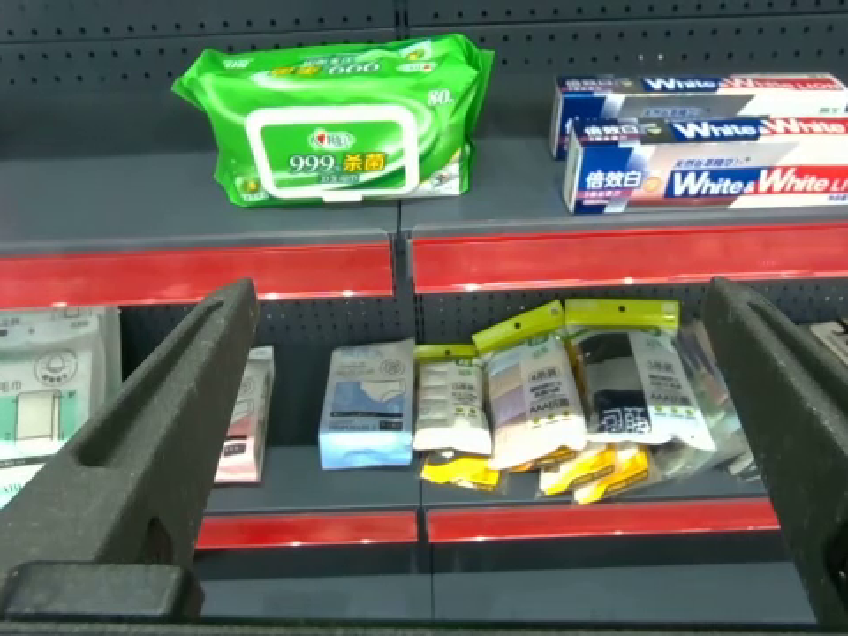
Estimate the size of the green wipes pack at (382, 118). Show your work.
Physical span ≈ 18.3 cm
Edge pixels: (215, 129), (478, 113)
Span in pixels = sqrt((478 - 215)^2 + (129 - 113)^2) = 263 px
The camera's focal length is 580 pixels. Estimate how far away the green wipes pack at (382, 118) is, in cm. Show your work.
Depth = focal length * physical span / span in pixels = 580 * 18.3 / 263 = 40.4 cm
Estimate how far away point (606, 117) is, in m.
0.469
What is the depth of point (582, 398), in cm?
74.7
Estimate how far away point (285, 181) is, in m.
0.429
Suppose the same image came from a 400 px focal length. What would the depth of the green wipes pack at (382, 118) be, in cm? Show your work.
Depth = focal length * physical span / span in pixels = 400 * 18.3 / 263 = 27.8 cm
